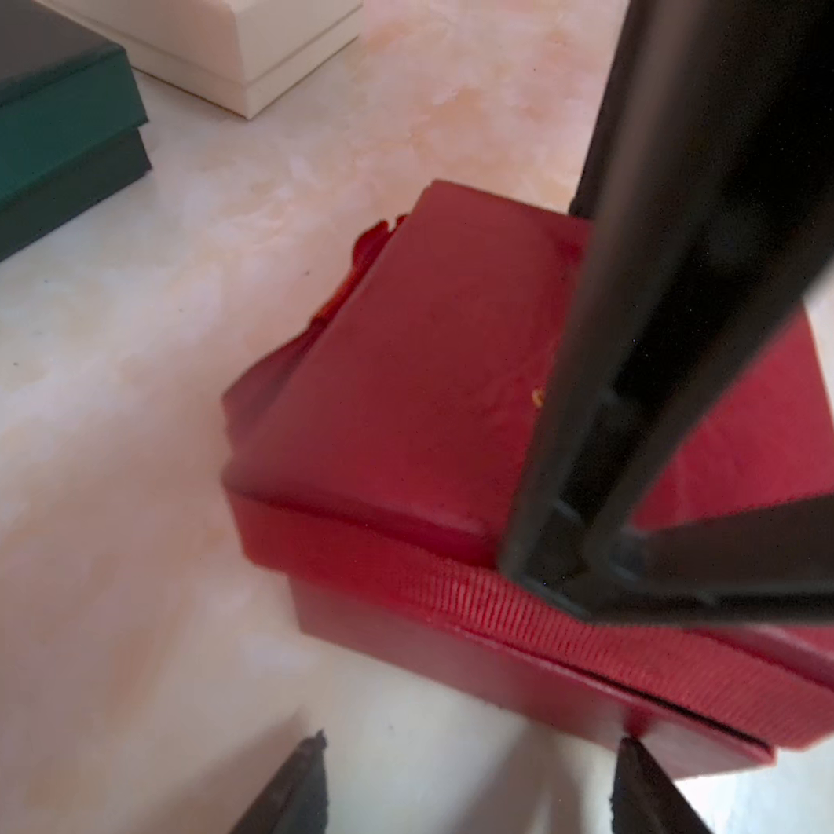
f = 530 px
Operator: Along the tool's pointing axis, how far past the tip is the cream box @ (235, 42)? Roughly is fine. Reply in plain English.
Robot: The approach depth from the fingertips to the cream box @ (235, 42) is about 15 cm.
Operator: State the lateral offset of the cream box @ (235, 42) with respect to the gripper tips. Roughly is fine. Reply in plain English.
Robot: Taken left-right from the claw, the cream box @ (235, 42) is located 8 cm left.
